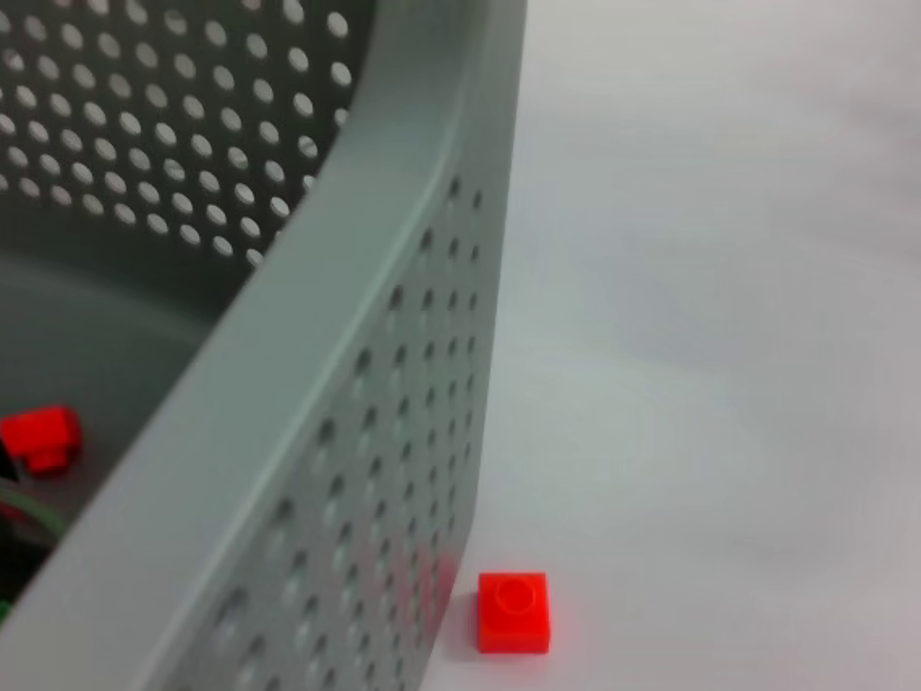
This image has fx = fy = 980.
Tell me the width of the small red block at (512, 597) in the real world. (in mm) 16 mm.
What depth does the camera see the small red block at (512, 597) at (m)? 0.224 m.
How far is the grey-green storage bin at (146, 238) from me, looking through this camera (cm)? 27.3 cm.
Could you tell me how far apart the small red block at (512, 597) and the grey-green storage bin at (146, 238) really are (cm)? 13.9 cm.
